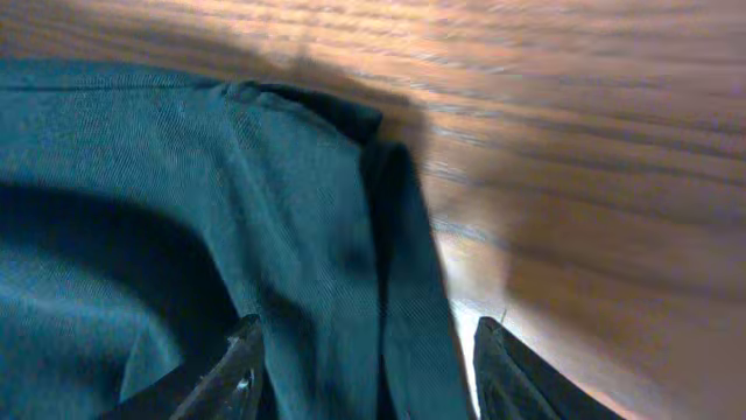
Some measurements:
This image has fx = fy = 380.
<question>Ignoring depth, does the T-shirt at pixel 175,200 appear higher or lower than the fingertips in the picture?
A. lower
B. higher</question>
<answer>B</answer>
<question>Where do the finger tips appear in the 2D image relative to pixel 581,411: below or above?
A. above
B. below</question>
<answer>A</answer>
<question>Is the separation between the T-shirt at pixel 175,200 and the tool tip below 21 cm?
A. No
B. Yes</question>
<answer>B</answer>
